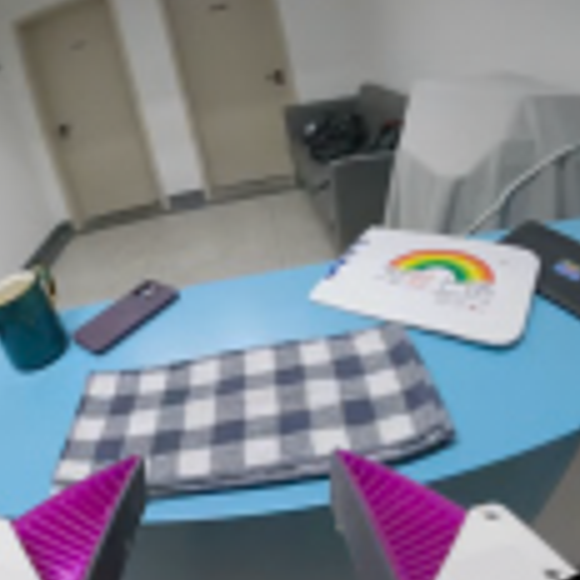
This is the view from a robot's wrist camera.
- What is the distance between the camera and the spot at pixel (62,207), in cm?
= 370.2
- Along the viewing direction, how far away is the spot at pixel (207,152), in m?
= 3.736
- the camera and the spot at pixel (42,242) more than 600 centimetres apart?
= no
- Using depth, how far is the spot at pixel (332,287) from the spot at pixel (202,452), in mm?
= 308
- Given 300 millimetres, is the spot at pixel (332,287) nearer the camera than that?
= no
